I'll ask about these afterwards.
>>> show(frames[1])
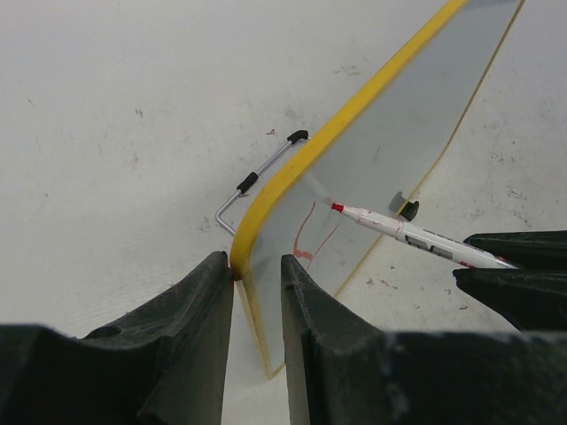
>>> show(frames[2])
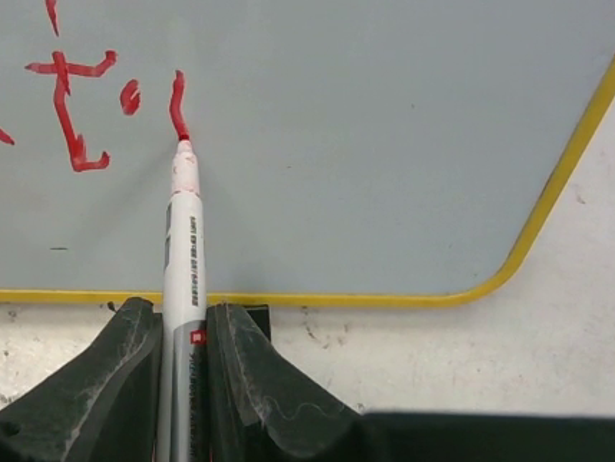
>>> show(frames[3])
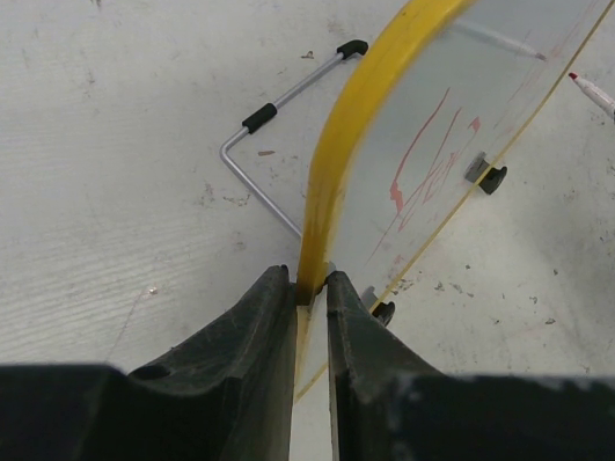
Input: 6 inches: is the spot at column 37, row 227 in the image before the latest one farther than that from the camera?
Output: yes
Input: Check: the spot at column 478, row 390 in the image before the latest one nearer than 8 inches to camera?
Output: no
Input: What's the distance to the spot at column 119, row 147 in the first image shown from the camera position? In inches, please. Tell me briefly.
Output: Depth: 16.3 inches.
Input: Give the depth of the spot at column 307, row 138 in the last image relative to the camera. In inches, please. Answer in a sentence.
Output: The depth is 14.9 inches.
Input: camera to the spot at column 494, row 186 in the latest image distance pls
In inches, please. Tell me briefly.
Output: 16.4 inches, roughly.
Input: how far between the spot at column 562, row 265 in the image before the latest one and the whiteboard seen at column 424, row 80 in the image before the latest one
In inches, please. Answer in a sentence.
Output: It comes to 6.1 inches.
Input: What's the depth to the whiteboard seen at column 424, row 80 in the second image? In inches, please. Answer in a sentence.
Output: It's 7.6 inches away.
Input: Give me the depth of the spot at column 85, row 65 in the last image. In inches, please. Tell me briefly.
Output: About 13.2 inches from the camera.
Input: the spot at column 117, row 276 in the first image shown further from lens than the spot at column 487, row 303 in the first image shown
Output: yes
